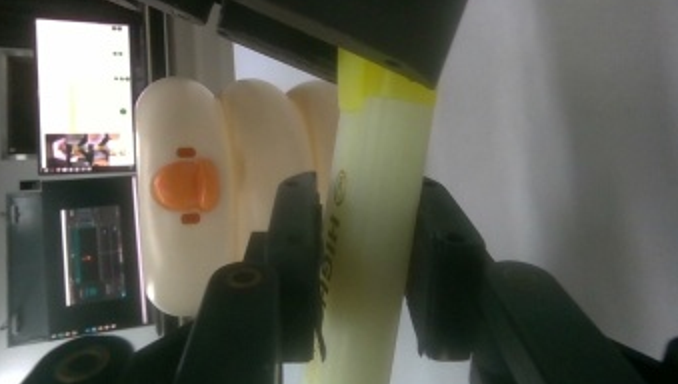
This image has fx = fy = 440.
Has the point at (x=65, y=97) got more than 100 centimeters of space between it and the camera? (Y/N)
Y.
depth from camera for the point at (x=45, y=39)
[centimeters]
It's 181.8 centimeters away.
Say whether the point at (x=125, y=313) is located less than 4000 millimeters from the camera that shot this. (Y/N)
Y.
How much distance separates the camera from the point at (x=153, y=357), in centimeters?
It's 6.2 centimeters away.
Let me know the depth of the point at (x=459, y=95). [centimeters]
Close to 14.5 centimeters.
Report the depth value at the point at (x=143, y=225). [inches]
6.0 inches.
